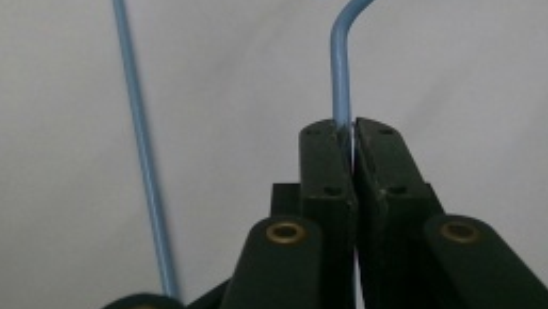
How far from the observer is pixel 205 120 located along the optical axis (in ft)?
0.603

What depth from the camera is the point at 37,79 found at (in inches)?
7.84

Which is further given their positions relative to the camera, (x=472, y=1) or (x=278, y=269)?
(x=472, y=1)

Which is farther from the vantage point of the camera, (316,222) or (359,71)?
(359,71)

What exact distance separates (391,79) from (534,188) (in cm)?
6.5

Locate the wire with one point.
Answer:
(340, 77)

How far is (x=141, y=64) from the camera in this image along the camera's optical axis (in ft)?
0.642

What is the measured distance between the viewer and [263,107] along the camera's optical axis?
0.183 meters

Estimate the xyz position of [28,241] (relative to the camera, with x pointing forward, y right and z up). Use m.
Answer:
(0.176, -0.090, -0.032)

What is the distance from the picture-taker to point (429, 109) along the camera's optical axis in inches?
6.87

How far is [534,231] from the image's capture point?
156 mm

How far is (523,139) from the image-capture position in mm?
166

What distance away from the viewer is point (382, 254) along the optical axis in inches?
2.85

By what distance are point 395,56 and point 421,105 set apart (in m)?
0.024

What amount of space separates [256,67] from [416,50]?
0.065 meters

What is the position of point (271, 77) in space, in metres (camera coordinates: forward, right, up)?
(0.187, -0.001, 0.031)

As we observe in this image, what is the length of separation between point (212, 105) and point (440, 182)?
92mm

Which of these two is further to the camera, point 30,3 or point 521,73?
point 30,3
